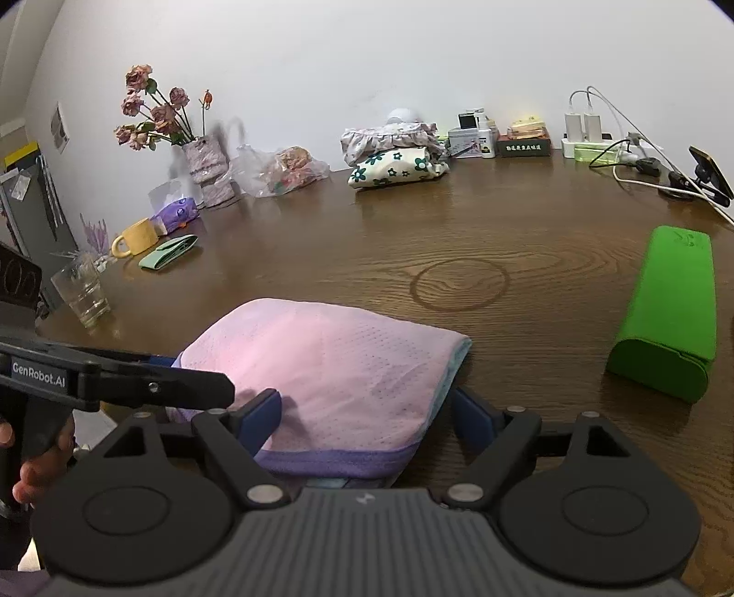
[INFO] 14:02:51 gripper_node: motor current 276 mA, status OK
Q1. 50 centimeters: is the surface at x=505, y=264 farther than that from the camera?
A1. No.

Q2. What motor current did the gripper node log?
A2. 276 mA

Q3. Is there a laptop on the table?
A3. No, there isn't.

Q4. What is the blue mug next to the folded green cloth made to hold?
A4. The mug is yellow, not blue; it's made to hold drinks.

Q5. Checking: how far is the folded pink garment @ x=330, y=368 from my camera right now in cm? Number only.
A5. 17.0

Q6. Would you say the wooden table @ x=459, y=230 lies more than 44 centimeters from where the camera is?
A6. No.

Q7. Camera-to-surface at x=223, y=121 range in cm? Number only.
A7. 95.1

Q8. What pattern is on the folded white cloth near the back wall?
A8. It has a pattern of dark green flowers.

